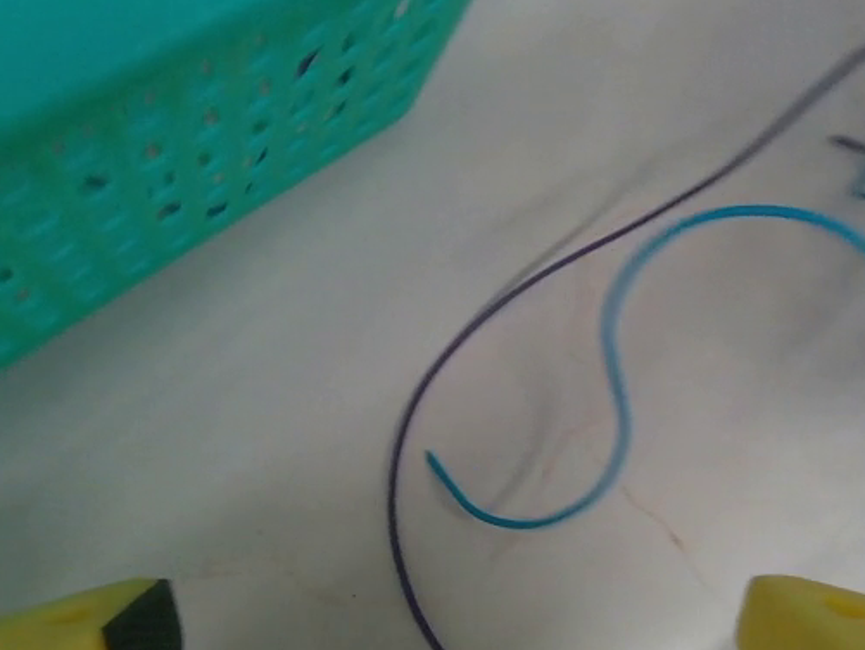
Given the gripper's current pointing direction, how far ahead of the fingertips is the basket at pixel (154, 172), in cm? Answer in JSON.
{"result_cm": 4.9}
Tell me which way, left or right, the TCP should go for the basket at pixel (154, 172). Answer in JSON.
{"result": "left"}
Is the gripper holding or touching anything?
No, the gripper's jaws are apart and nothing is held between them.
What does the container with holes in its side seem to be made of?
Plastic
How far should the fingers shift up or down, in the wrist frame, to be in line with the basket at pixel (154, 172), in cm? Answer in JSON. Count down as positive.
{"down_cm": -5.1}
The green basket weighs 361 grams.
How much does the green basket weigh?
The green basket weighs 361 grams.
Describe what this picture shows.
A green perforated basket sits on a pale surface near a dark purple cord and a curving blue cord, with yellow gripper tips at the bottom corners.
